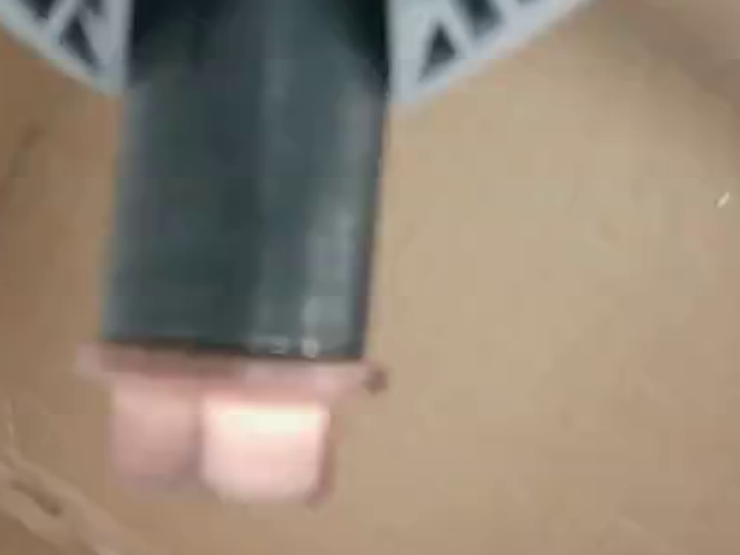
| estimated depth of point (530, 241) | 20.5 centimeters |
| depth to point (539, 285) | 20.8 centimeters |
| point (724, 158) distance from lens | 19.1 centimeters |
